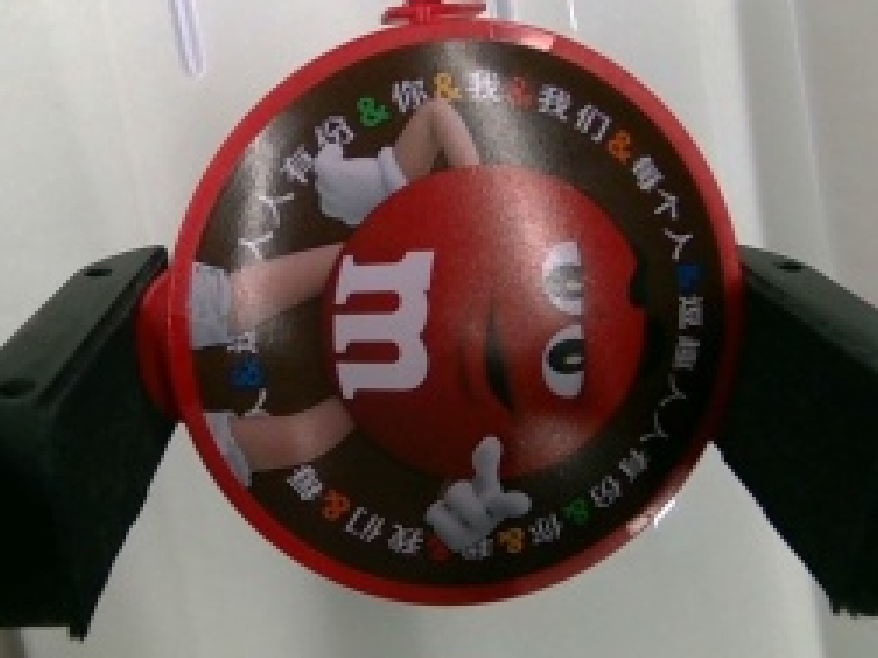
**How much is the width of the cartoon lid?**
To grasp the cartoon lid, the gripper must open about 5.7 cm.

